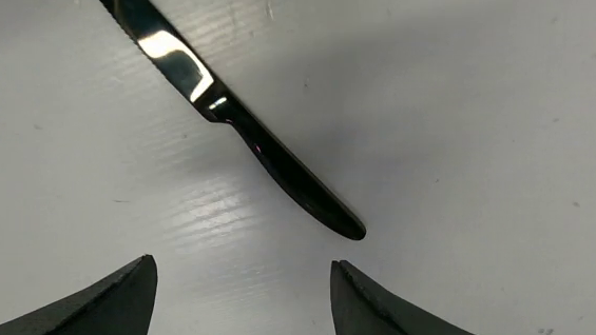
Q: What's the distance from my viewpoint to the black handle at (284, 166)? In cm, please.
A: roughly 21.9 centimetres
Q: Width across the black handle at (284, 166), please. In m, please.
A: roughly 0.016 metres
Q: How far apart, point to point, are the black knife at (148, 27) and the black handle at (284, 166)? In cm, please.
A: roughly 9.6 centimetres
